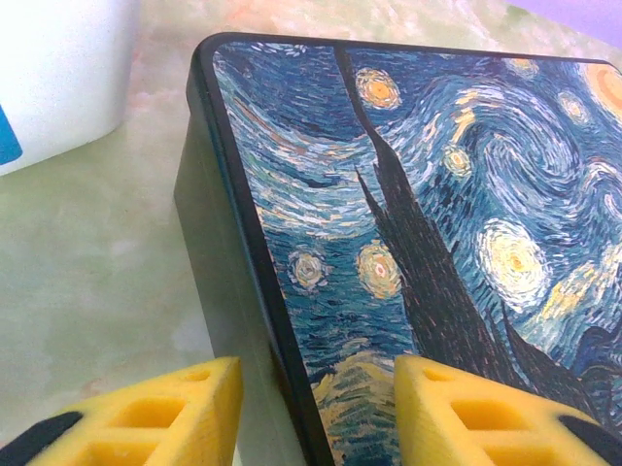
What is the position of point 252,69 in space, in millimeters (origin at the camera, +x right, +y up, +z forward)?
(-18, 49, 114)

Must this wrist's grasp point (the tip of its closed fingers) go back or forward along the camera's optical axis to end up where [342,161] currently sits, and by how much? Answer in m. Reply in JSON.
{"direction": "forward", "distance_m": 0.019}

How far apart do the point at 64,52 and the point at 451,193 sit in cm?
12.7

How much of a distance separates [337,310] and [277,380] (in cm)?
2.2

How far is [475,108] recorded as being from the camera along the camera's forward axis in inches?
5.91

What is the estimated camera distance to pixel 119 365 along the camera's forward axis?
0.144 metres

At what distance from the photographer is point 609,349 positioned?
13.0 centimetres

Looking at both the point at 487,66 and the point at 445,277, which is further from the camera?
the point at 487,66

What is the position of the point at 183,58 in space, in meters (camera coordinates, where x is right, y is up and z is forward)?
(-0.069, 0.094, 0.204)

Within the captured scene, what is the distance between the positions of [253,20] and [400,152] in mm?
165

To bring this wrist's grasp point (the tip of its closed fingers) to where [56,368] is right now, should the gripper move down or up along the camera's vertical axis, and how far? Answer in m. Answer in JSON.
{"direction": "down", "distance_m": 0.019}

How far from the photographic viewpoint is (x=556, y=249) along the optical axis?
13.7 cm

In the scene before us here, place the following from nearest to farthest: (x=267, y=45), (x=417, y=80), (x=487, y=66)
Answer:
(x=267, y=45) → (x=417, y=80) → (x=487, y=66)

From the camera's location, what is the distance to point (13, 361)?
0.132 meters

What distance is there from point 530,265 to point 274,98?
101 mm

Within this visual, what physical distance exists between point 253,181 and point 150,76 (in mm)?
132

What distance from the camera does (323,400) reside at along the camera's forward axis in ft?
0.282

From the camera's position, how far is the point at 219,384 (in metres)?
0.077

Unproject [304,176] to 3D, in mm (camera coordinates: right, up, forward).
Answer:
(-2, 16, 107)

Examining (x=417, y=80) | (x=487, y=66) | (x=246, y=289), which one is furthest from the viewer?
(x=487, y=66)

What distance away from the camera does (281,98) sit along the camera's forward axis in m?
0.114

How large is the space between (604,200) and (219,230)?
16.0 centimetres

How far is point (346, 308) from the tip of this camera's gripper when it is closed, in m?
0.013

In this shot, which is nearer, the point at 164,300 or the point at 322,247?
the point at 322,247

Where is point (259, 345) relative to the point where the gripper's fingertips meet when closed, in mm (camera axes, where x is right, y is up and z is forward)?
(-14, 1, 3)

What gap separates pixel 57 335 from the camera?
0.459 feet

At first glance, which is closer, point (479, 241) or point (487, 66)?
point (479, 241)
